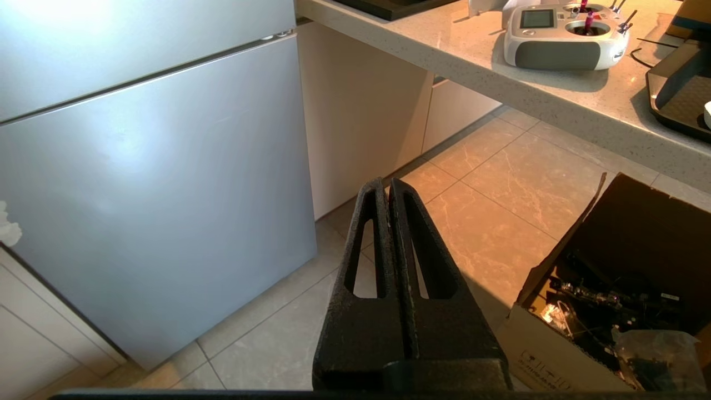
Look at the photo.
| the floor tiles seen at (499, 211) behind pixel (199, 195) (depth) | 66.0 cm. |
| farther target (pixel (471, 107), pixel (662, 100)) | Pixel (471, 107). |
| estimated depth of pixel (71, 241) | 66.2 cm. |
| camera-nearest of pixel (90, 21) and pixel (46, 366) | Pixel (90, 21). |
